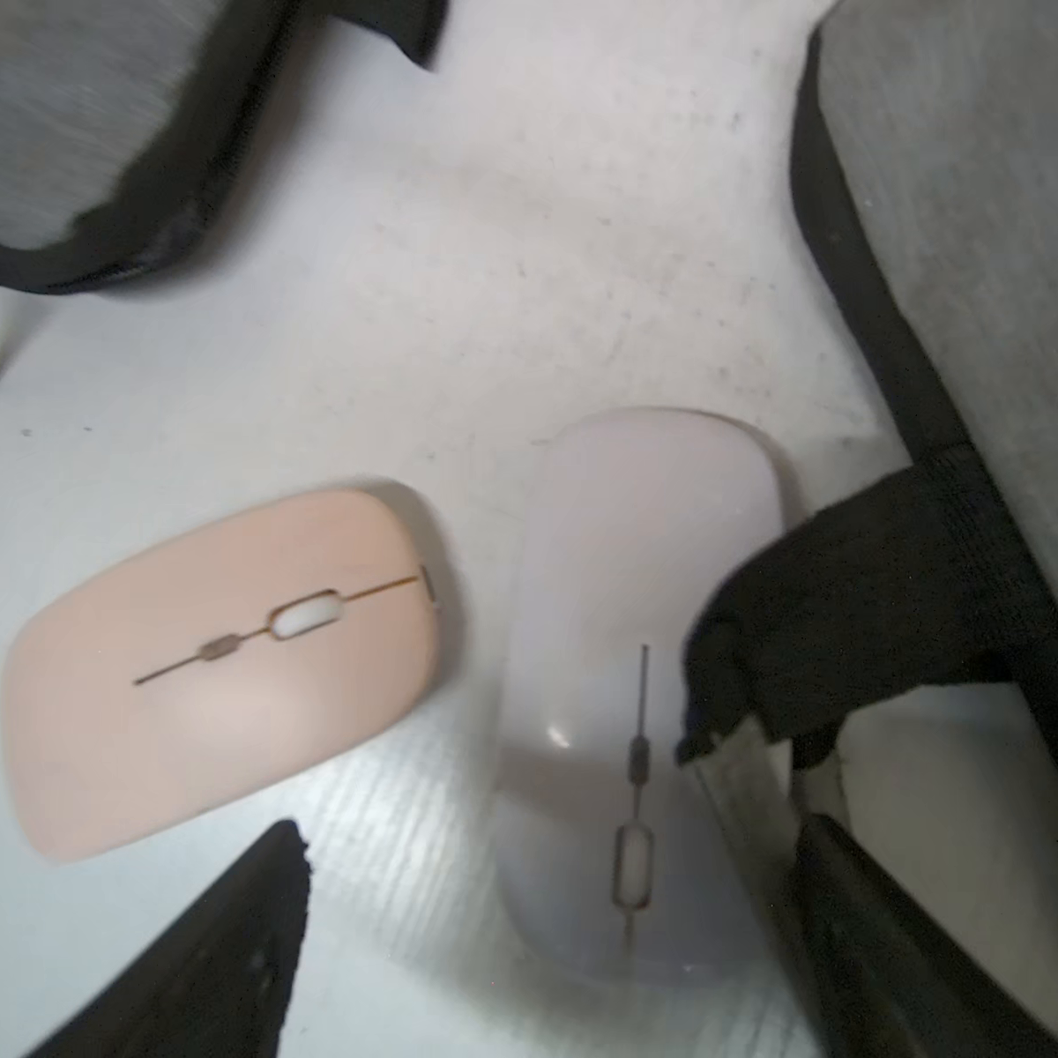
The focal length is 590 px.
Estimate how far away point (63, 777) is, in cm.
13.9
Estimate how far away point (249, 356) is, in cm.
17.6
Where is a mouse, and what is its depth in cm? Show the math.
Position in the image: (245, 648)
Opposite edges: (3, 751), (427, 577)
Span in pixels = sqrt((427 - 3)^2 + (751 - 577)^2) = 458 px
Real span ≈ 11.1 cm
Distance from the camera = focal length * real span / span in pixels = 590 * 11.1 / 458 = 14.3 cm
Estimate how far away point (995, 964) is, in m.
0.125
